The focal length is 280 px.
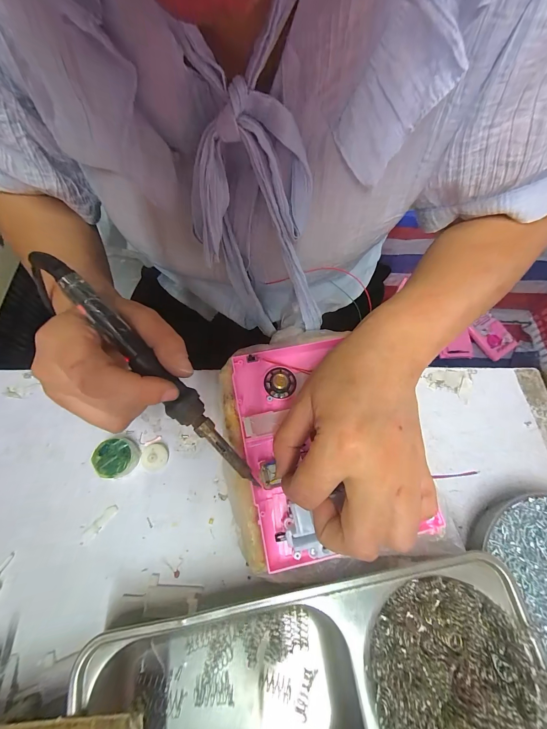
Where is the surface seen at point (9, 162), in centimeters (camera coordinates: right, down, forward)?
(-21.1, -16.2, 22.4)

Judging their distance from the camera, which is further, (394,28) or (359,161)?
(359,161)

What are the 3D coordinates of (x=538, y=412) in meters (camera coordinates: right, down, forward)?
(0.267, 0.049, 0.283)

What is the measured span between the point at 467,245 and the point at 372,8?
167 mm

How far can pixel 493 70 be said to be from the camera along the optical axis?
0.507 ft

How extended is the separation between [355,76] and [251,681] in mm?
382

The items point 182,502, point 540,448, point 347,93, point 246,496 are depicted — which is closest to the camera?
point 347,93

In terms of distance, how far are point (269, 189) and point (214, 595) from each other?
0.981ft

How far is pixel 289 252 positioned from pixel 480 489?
268mm

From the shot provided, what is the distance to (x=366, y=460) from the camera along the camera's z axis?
146 mm

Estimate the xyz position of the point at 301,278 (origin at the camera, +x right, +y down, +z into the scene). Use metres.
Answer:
(0.024, -0.073, 0.236)

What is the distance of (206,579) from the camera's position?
0.726ft

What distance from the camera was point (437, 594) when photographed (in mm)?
186

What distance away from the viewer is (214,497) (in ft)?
0.797

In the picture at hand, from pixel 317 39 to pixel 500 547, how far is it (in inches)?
13.90

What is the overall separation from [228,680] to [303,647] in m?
0.055

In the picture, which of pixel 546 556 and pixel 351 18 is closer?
pixel 351 18

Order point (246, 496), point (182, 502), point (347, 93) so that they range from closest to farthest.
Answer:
point (347, 93)
point (246, 496)
point (182, 502)

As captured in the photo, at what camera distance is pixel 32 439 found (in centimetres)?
25.4

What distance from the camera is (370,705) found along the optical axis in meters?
0.166

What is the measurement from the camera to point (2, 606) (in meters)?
0.209

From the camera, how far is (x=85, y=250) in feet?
0.993

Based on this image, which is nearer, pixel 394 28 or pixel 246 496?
pixel 394 28
